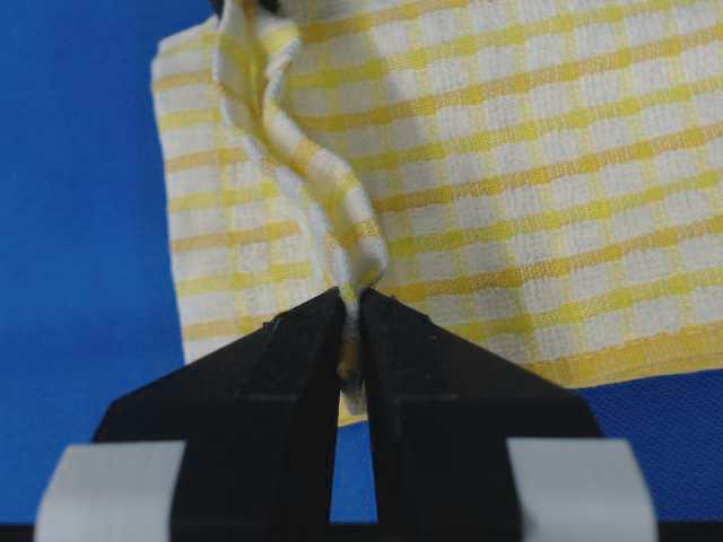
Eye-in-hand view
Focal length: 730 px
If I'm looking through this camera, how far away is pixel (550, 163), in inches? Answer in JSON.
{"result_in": 7.8}
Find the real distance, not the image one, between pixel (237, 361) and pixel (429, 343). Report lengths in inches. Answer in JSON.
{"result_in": 1.2}
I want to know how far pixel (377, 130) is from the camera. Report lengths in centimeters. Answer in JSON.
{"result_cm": 20.6}
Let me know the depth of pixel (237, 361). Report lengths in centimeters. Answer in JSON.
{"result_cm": 10.3}
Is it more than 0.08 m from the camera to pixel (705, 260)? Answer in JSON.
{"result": true}
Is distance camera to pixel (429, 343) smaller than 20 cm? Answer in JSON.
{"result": true}
